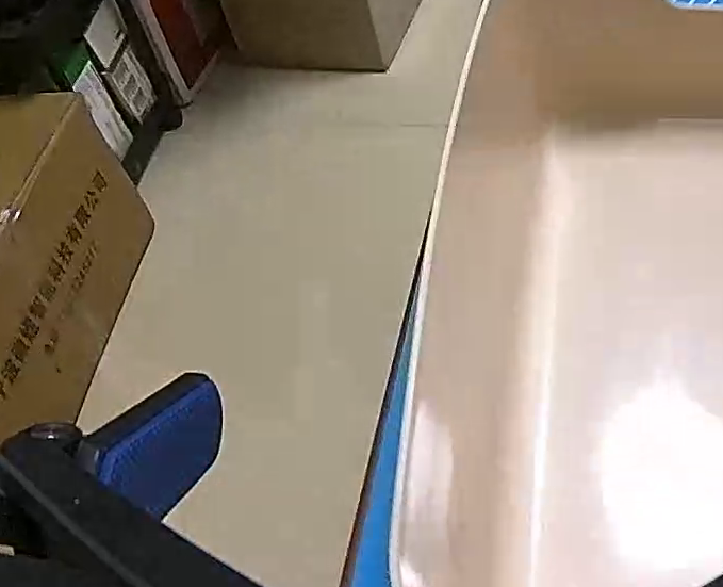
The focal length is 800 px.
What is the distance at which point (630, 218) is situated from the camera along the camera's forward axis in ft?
1.056

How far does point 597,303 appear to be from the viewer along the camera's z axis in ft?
0.989

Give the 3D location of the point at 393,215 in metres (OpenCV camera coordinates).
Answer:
(0.037, -0.091, 0.939)

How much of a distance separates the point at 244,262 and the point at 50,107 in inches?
11.54

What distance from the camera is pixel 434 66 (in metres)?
1.070

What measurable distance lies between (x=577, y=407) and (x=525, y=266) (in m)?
0.062

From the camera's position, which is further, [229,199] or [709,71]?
[229,199]

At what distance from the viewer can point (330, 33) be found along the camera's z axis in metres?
1.057

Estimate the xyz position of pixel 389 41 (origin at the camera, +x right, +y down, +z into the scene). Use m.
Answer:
(0.034, -0.347, 1.066)

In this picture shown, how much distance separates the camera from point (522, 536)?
0.254m

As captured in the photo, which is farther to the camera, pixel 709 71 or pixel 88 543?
pixel 709 71

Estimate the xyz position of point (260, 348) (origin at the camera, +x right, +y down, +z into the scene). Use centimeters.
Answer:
(-11.2, 6.1, 87.4)

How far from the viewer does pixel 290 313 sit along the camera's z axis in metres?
0.891

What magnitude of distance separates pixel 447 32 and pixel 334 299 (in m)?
0.468

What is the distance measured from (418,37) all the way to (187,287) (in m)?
0.494

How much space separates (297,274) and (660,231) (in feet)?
2.087

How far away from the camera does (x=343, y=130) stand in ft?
3.399

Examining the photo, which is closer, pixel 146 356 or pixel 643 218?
pixel 643 218

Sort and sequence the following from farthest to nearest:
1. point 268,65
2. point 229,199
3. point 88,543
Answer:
point 268,65 > point 229,199 > point 88,543

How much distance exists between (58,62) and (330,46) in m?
0.384

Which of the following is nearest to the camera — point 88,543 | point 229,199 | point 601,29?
point 88,543

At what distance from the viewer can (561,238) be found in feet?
1.063

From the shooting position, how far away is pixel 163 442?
0.403 ft
